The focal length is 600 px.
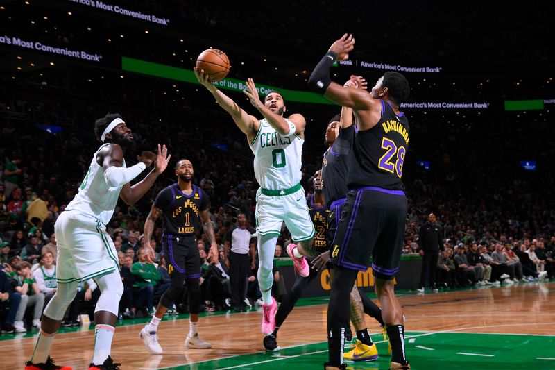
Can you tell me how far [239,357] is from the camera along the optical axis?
6.41 m

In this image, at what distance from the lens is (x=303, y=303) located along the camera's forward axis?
14.7 m

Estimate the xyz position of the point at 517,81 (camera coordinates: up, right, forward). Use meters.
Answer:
(7.24, 16.79, 42.19)

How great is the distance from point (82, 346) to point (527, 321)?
6.40 meters

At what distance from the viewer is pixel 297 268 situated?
7.39 metres

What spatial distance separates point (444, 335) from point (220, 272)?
6.76m

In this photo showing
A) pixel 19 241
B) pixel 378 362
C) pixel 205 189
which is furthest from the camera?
pixel 205 189

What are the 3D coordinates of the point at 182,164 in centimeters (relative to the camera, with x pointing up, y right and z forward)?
(27, -129, 815)

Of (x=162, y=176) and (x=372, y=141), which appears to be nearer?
(x=372, y=141)

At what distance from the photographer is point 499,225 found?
30.7 metres

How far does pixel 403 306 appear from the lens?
12625 millimetres

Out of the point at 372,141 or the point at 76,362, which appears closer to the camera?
the point at 372,141

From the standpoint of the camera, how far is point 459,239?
24.9 m

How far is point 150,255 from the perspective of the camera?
24.7ft

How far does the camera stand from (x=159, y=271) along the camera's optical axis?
1255cm

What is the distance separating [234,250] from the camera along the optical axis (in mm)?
13328

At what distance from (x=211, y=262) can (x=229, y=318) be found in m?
3.26

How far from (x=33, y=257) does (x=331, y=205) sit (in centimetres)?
729

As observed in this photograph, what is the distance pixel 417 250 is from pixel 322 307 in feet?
29.7

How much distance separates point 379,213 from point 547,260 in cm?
2210

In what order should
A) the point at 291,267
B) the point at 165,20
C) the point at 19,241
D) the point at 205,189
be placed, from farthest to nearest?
the point at 165,20 → the point at 205,189 → the point at 291,267 → the point at 19,241

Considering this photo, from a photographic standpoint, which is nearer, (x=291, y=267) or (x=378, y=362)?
(x=378, y=362)

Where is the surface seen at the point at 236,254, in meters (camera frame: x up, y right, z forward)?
(-1.54, -0.91, 13.34)
